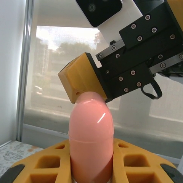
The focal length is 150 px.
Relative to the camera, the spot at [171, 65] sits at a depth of 0.162 meters.
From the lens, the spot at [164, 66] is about 0.163 meters away.
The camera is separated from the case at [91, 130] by 0.060 meters.
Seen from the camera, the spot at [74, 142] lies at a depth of 0.063 meters.
